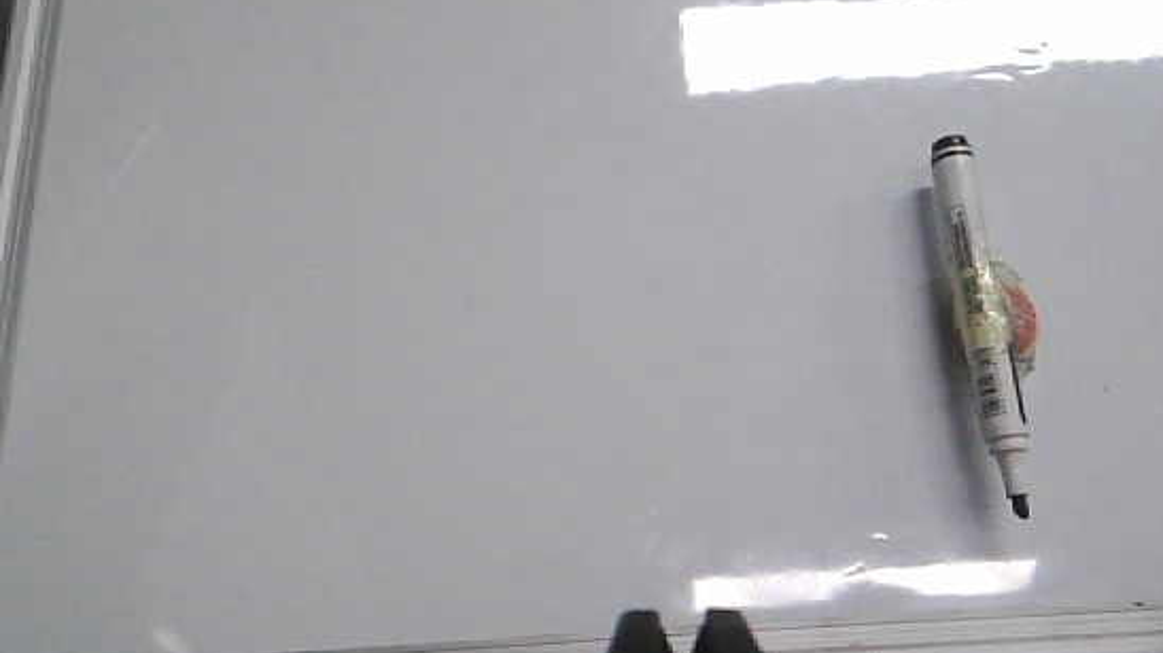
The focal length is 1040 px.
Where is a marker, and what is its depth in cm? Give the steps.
Pixel: (983, 304)
Edge pixels: (950, 136), (1019, 515)
Span in the image = sqrt((1019 - 950)**2 + (515 - 136)**2) = 385 px
True span ~ 13.7 cm
Distance from the camera = focal length * true span / span in the image = 1040 * 13.7 / 385 = 37.0 cm
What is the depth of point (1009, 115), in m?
0.402
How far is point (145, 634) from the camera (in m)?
0.337
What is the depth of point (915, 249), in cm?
38.5
